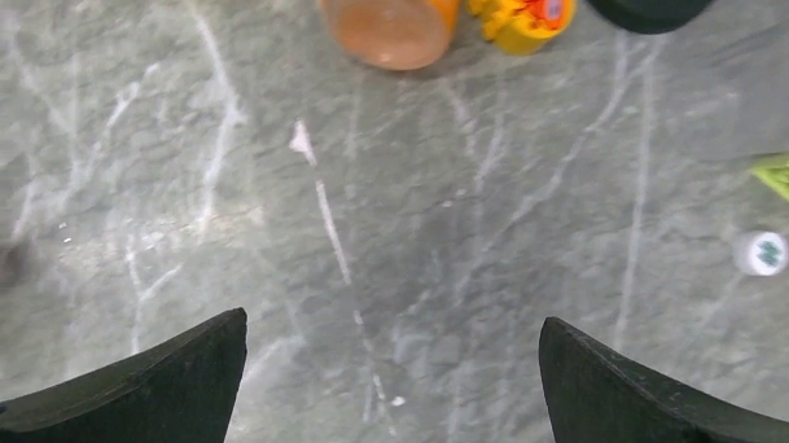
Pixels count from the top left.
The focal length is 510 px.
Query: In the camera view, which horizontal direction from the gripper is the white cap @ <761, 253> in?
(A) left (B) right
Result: (B)
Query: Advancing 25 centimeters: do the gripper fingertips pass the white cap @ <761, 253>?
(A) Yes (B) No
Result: (A)
